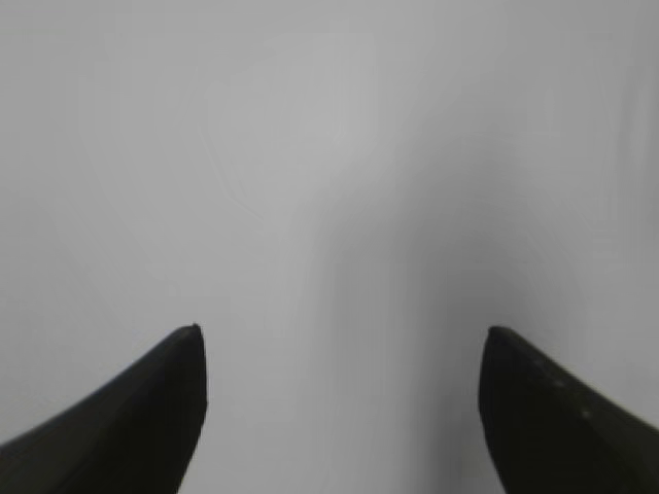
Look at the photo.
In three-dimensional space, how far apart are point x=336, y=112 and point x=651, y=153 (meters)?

Best guess: 0.182 m.

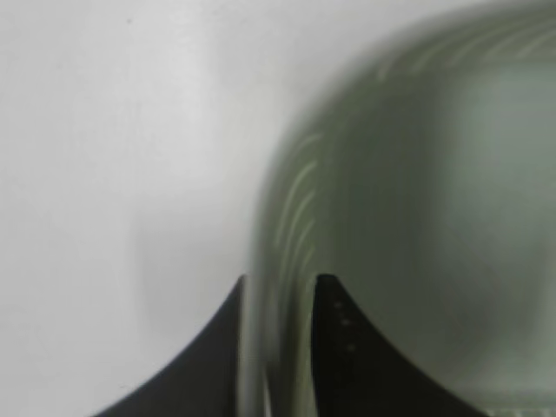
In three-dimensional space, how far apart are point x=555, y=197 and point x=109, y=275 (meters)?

Best guess: 0.164 m.

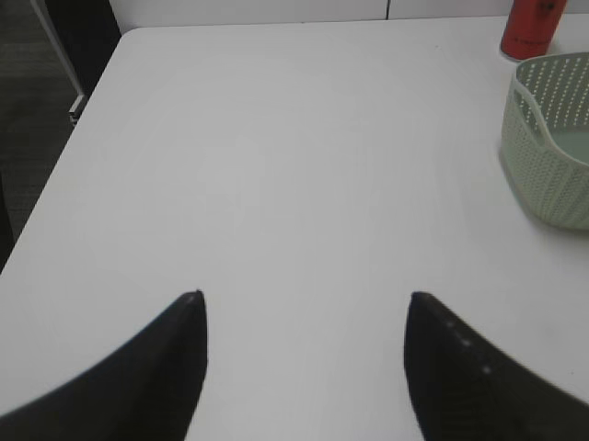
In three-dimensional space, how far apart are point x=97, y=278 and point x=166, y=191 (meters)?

Best guess: 0.104 m.

